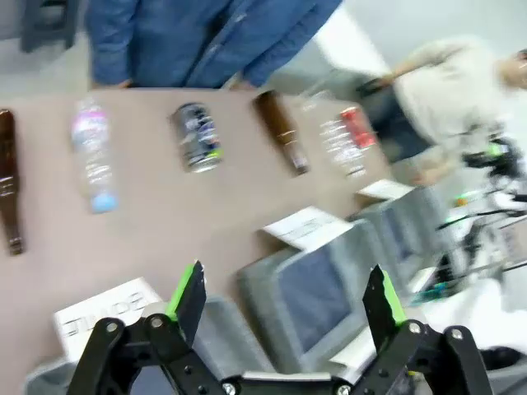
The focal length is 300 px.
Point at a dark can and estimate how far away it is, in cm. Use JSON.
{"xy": [193, 119], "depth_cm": 47.4}
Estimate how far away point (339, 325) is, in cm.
56.1
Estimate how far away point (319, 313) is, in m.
0.541
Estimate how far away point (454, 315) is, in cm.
66.7
